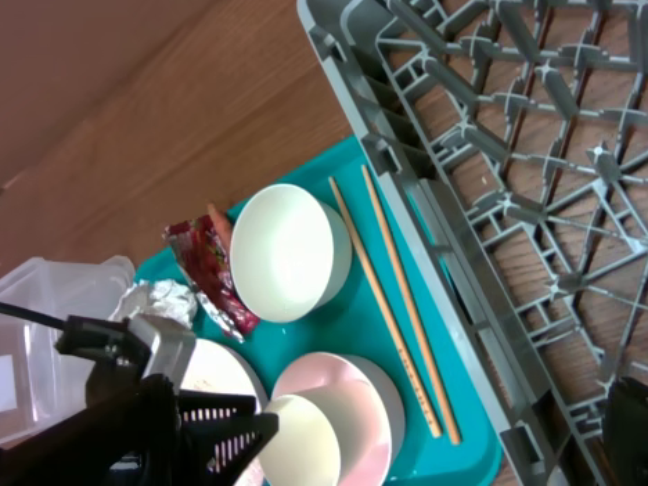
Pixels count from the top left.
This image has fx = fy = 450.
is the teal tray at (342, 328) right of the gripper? nope
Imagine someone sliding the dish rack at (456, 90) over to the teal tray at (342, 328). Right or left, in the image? left
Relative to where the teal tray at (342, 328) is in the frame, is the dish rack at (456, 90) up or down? up
